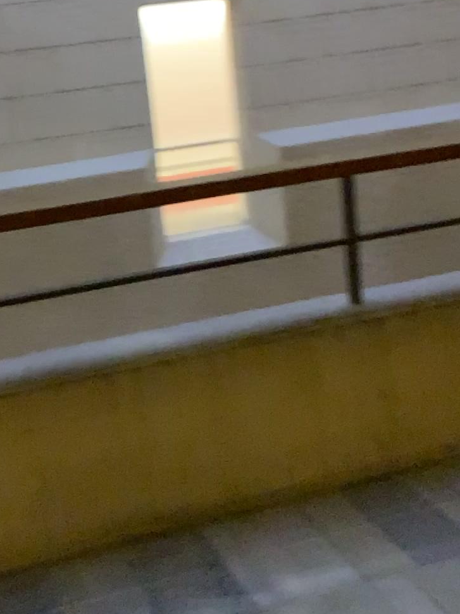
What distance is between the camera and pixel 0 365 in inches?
104

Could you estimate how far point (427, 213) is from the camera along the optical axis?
3.14 metres

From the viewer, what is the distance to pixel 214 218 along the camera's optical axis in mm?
2870

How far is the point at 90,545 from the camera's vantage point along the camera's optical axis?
2.77m

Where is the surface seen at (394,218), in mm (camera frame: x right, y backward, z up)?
(495, -3097, 270)

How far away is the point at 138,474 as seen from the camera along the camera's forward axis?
9.28 feet

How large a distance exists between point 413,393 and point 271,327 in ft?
1.68

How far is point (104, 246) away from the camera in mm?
2753

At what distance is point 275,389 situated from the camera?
293cm

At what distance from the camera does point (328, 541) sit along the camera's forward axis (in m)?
2.70

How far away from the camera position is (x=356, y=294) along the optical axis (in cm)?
307

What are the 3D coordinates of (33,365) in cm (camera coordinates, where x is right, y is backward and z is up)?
(-51, -264, -15)

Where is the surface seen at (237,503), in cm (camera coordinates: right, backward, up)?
(2, -293, -54)
